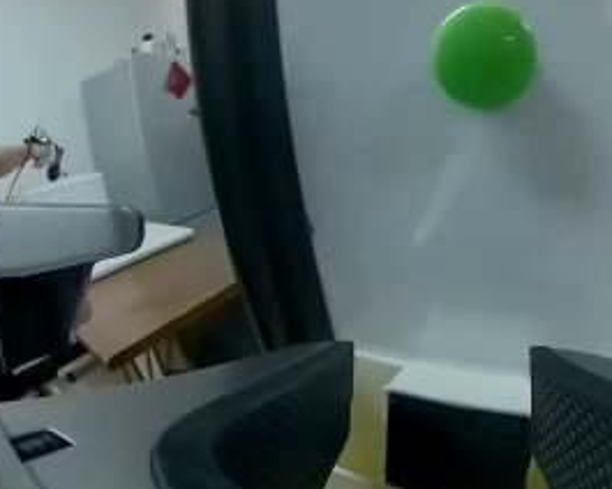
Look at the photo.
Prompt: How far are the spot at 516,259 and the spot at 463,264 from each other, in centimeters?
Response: 2 centimeters

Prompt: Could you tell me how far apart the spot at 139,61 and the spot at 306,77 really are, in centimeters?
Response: 218 centimeters

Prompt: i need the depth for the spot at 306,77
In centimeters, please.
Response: 14 centimeters

